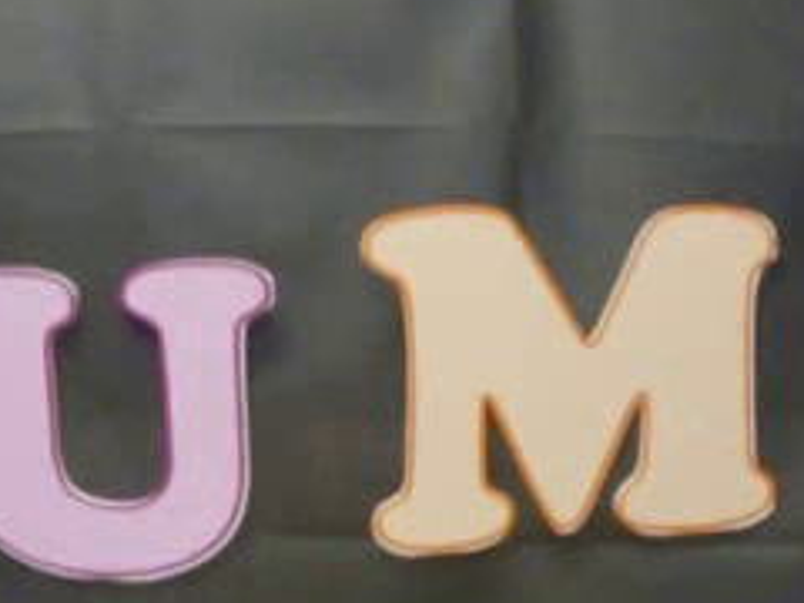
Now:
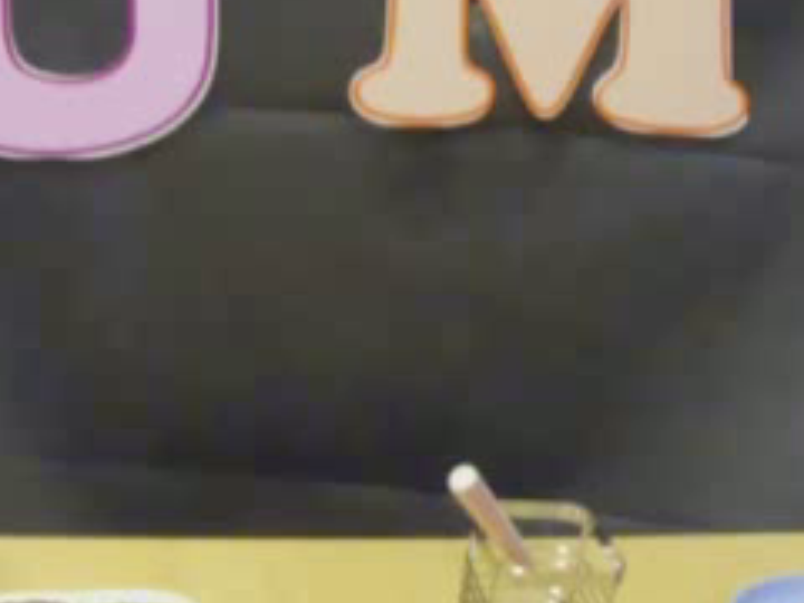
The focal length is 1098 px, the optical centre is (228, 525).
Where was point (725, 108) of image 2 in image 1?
[749, 499]
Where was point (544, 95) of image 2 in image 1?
[564, 511]
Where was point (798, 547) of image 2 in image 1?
out of view
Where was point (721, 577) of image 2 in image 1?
out of view
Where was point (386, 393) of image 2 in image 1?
out of view
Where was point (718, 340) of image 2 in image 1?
out of view
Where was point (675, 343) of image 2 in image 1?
out of view
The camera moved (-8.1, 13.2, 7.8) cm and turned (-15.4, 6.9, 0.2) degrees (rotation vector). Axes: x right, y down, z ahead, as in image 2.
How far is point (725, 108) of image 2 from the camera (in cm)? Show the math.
Match in image 1: (749, 499)
Lens distortion: too large to triangulate
Depth ~ 78.3 cm
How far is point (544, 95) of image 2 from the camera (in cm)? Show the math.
Match in image 1: (564, 511)
Lens distortion: too large to triangulate
Depth ~ 78.2 cm
